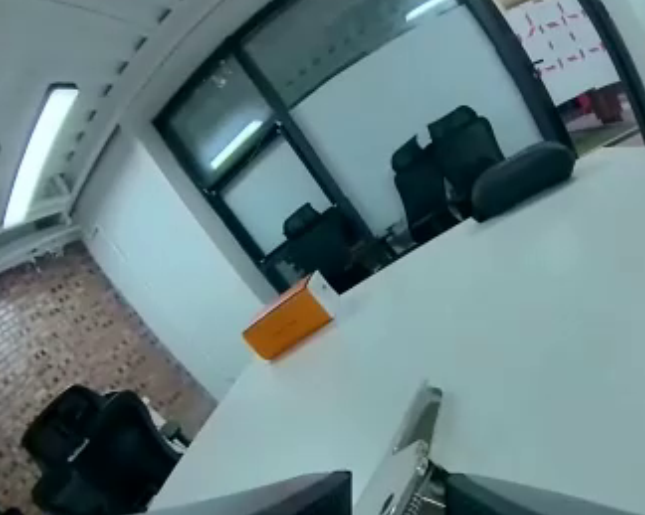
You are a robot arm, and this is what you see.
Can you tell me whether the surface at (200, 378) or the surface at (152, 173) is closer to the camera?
The surface at (152, 173)
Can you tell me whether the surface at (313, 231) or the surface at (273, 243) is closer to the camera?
The surface at (313, 231)
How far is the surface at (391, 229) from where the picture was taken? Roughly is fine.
8 ft
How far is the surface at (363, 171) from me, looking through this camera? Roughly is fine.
8 ft
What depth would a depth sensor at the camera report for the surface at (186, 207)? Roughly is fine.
8 ft
